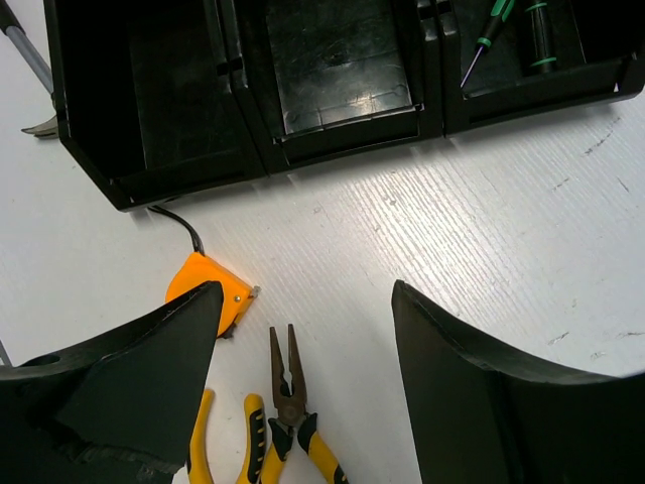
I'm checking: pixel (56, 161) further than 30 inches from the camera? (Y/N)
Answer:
N
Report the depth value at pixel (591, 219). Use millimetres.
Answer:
264 millimetres.
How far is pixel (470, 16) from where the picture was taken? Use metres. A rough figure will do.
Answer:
About 0.29 metres from the camera.
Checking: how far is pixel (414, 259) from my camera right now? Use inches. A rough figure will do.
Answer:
Approximately 11 inches.
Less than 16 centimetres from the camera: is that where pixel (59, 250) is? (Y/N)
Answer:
N
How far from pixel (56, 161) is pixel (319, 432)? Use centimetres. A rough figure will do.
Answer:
approx 32 centimetres
